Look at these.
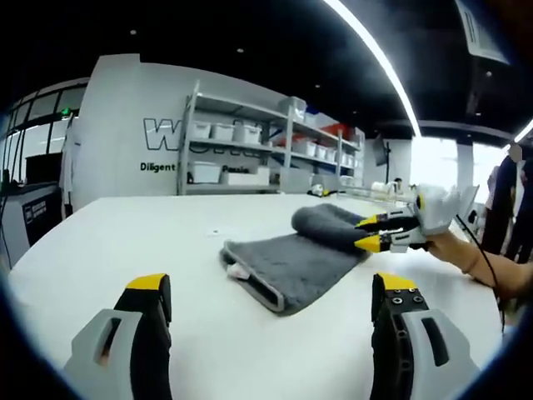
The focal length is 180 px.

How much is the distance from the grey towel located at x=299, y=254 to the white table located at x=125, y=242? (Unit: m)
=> 0.34 m.
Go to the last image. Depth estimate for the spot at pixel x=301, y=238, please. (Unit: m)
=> 0.38 m.
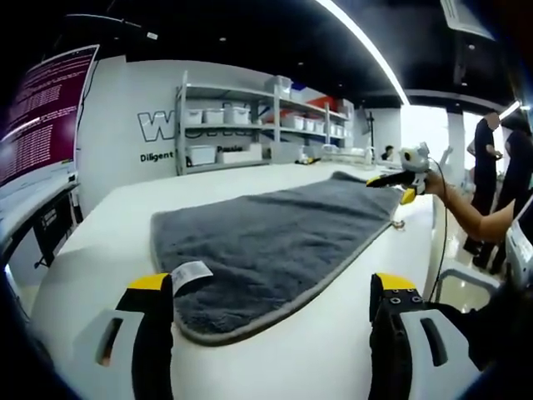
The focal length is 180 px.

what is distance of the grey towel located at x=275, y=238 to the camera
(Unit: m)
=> 0.26 m.
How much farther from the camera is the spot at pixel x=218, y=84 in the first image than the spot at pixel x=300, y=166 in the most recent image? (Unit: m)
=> 1.08 m.
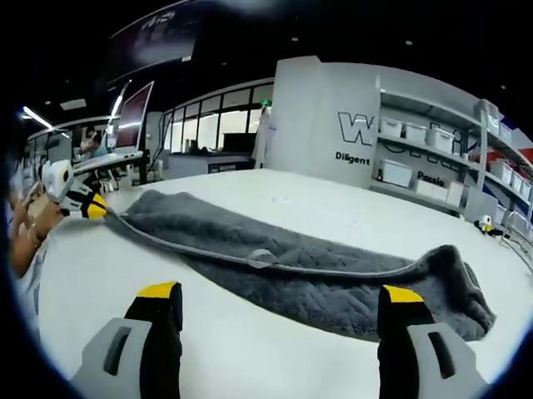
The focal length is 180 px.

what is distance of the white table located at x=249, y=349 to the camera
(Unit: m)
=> 0.11 m.
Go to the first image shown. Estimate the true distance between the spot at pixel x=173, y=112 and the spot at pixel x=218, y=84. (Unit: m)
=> 0.91 m.
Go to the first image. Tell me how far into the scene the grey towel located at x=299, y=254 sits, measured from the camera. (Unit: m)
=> 0.30 m.
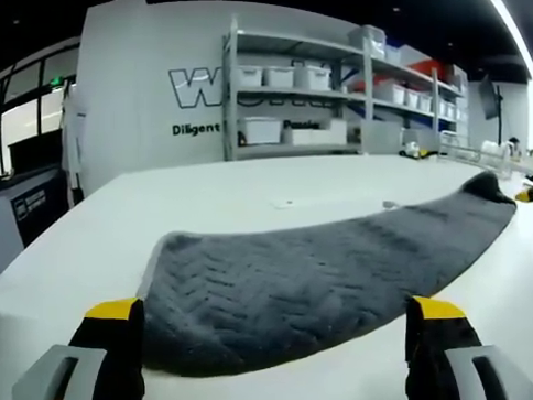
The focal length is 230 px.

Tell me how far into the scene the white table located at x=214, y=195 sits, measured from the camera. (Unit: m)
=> 0.48 m.
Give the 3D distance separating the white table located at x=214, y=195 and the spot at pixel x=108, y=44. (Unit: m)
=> 2.62 m.
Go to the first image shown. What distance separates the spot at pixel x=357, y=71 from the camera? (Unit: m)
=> 2.12 m.
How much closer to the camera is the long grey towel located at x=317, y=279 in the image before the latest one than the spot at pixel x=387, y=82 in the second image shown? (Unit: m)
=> 2.86 m.
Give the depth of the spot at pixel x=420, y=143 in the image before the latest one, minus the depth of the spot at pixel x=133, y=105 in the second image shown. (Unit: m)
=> -0.29 m.
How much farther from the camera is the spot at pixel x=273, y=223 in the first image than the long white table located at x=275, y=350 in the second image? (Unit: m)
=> 0.42 m.
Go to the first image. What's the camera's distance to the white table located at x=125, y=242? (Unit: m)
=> 0.26 m.
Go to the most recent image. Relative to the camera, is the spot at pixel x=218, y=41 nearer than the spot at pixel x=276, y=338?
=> No.
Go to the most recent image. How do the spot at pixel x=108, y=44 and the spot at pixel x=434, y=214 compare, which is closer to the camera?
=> The spot at pixel x=434, y=214.
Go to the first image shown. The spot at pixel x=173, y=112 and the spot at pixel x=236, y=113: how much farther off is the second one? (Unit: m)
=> 0.45 m.
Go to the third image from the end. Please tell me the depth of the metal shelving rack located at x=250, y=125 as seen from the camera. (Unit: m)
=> 2.40 m.
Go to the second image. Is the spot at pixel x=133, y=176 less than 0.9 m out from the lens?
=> No.
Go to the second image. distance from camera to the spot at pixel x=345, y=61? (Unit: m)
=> 2.51 m.
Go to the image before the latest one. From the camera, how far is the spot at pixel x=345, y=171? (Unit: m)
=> 2.45 m.
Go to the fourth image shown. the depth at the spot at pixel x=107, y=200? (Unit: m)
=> 0.47 m.
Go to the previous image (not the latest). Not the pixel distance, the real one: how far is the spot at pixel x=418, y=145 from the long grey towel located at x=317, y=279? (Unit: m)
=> 2.10 m.
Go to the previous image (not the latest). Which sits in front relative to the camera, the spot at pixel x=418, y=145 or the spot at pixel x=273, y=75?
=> The spot at pixel x=418, y=145.
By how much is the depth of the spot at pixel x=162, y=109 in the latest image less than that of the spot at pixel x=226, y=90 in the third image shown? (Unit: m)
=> 1.56 m.
